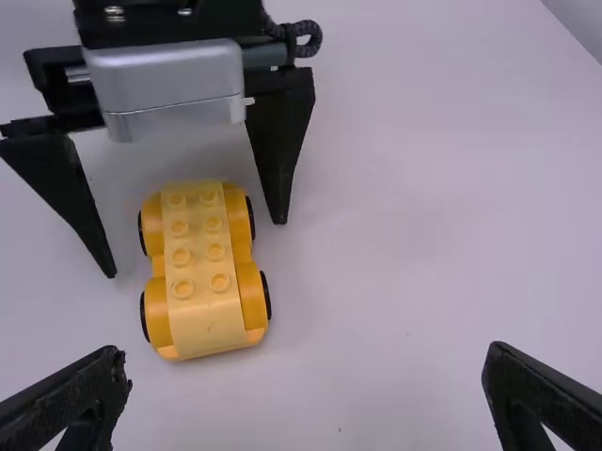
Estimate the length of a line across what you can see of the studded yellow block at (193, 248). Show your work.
Real span: about 8.7 cm
Edge pixels: (182, 183), (213, 352)
Apparent span = sqrt((213 - 182)^2 + (352 - 183)^2) = 172 px
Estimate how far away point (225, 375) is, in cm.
18.6
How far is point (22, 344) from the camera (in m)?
0.18
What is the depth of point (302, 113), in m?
0.19
